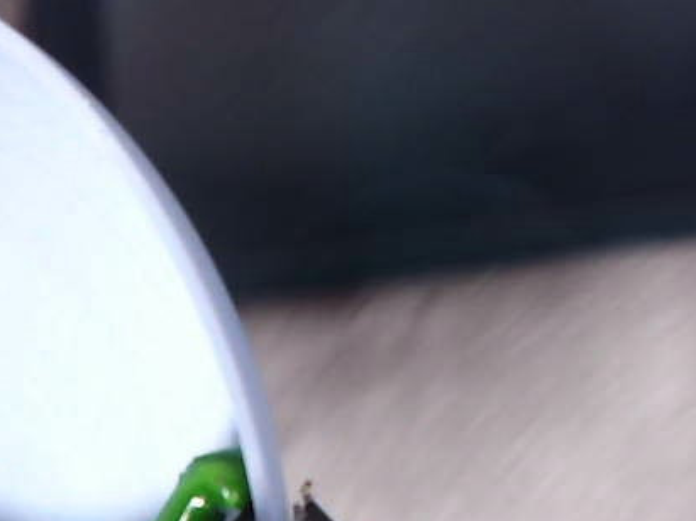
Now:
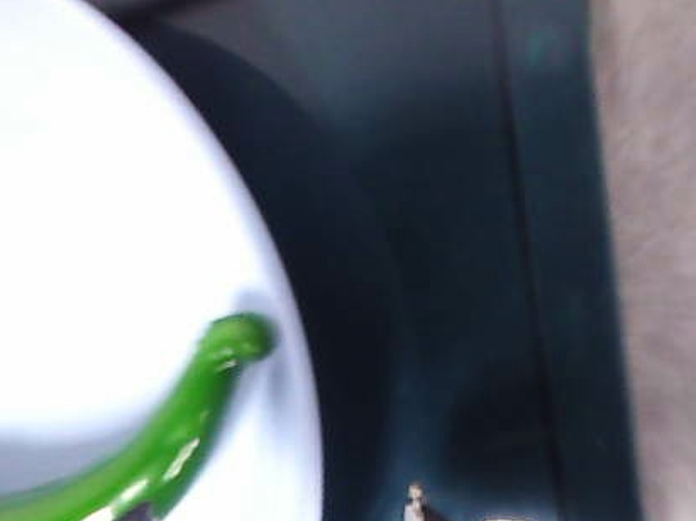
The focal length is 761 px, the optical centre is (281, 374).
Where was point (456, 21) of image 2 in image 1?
out of view
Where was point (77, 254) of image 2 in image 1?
out of view
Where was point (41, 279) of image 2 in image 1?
out of view
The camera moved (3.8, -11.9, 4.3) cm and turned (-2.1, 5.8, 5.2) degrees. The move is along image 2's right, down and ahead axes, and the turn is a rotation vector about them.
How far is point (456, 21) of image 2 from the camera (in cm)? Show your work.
Match in image 1: out of view, so can't triangulate
Depth ≈ 13.2 cm
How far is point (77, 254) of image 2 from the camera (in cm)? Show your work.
Match in image 1: out of view, so can't triangulate
Depth ≈ 17.5 cm
